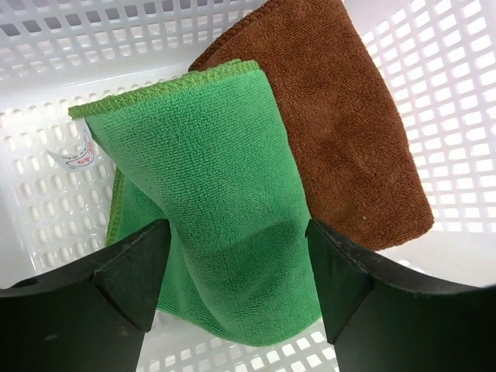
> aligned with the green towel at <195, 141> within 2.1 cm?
No.
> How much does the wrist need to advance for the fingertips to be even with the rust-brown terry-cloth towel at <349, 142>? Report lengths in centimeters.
7 cm.
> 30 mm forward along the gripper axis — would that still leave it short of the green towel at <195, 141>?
No.
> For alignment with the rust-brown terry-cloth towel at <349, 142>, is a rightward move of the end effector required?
Yes.
